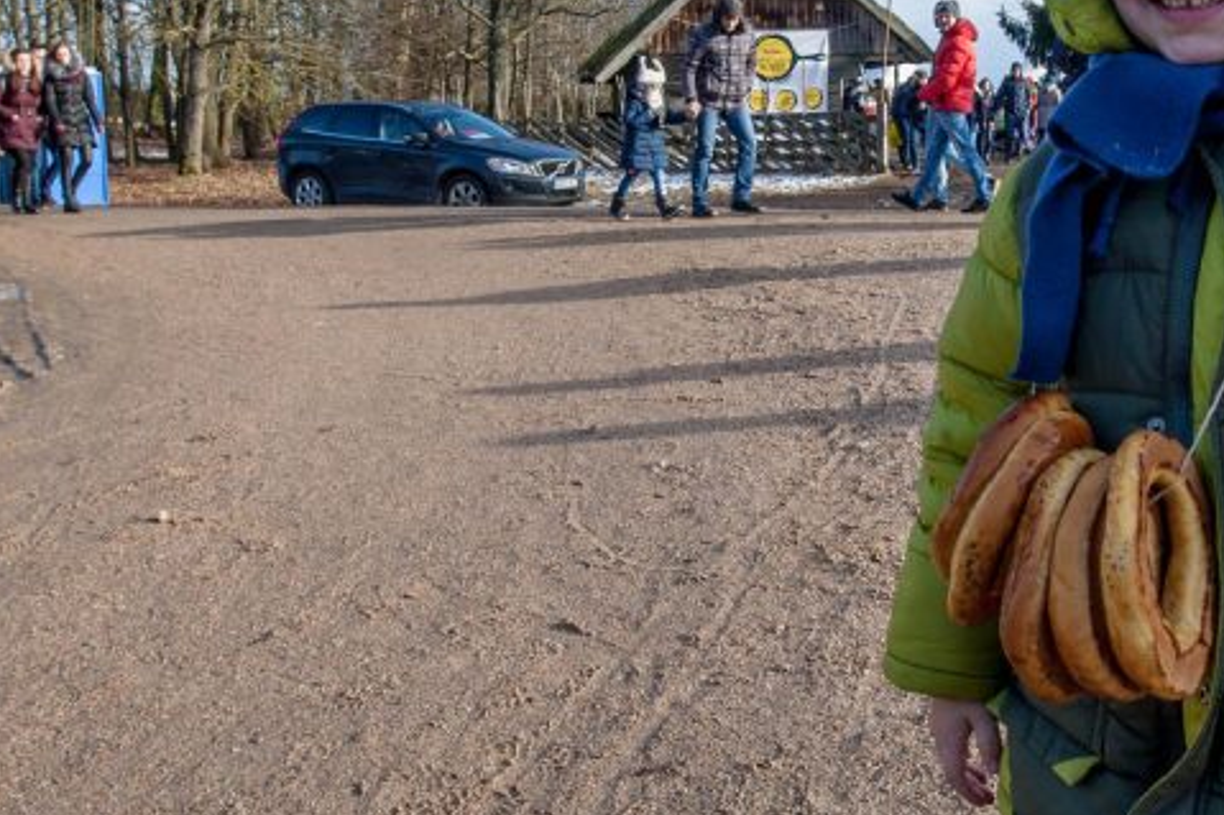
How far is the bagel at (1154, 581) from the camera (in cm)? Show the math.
Opposite edges: (1149, 429), (1159, 699)
Actual size ≈ 28.1 cm
Size in the image = sqrt((1159 - 1149)^2 + (699 - 429)^2) = 270 px
Focal length ≈ 1490 px
Distance = focal length * actual size / size in the image = 1490 * 28.1 / 270 = 155.1 cm
